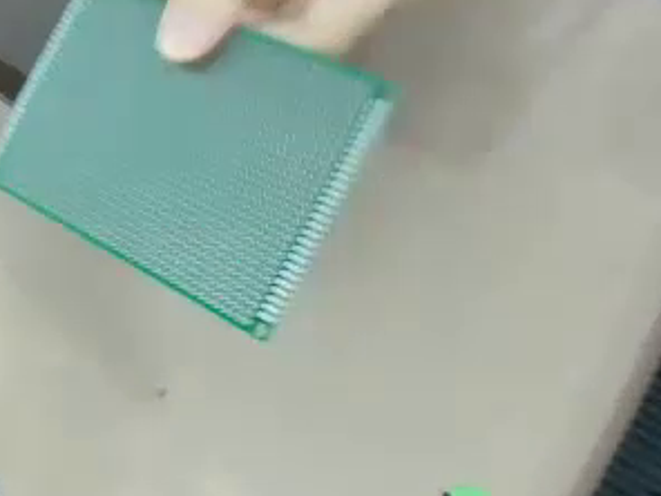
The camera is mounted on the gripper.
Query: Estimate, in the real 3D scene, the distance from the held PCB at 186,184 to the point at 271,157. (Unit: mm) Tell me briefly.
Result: I'd say 27 mm.
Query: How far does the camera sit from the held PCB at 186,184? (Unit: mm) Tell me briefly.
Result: 234 mm, roughly.
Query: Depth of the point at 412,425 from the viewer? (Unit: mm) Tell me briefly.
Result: 512 mm from the camera.
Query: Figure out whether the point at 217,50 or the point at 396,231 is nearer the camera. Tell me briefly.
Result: the point at 217,50
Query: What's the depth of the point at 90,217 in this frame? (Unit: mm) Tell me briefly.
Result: 240 mm or so.
